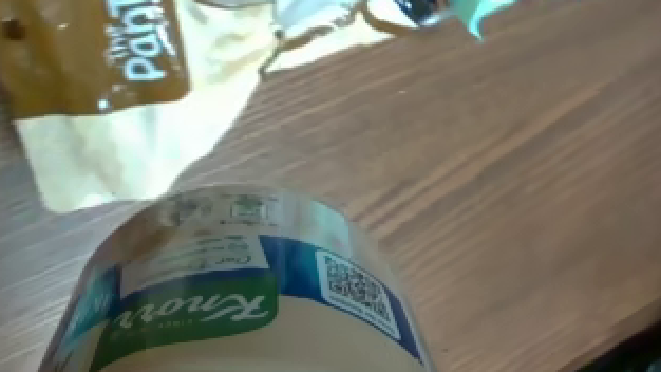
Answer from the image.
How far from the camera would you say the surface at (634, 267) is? about 19.6 in
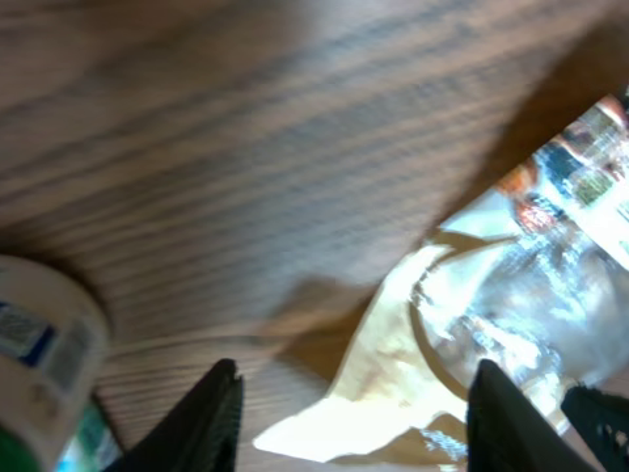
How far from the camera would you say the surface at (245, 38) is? about 5.0 in
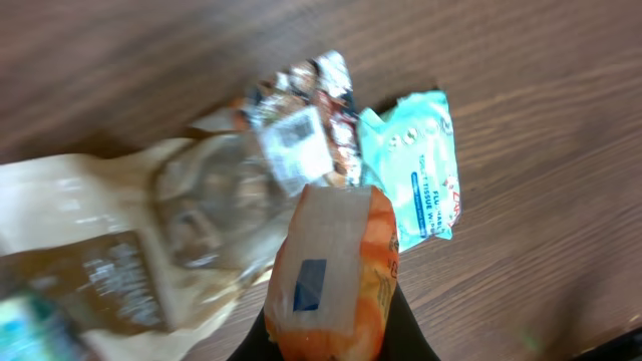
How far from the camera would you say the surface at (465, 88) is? about 9.8 in
